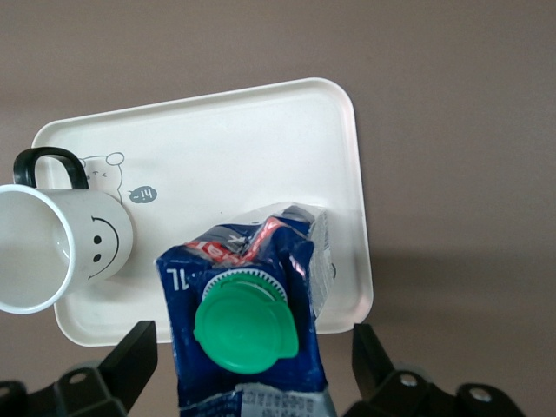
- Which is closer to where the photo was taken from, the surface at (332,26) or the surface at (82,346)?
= surface at (332,26)
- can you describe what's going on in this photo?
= a white mug with a black handle and a smiley face lies at the left, next to a white tray with a small cartoon drawing on it. a blue carton with a green screw cap is in front of the tray, between the two black gripper fingers at the bottom of the view. the background is plain and grey-brown.
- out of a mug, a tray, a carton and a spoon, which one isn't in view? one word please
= spoon
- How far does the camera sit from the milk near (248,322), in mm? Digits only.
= 108
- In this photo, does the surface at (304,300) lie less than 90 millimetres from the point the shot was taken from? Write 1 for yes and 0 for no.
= 0
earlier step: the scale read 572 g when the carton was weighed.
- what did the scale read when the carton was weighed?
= 572 g
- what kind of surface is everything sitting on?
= it's a plain, smooth grey-brown surface.
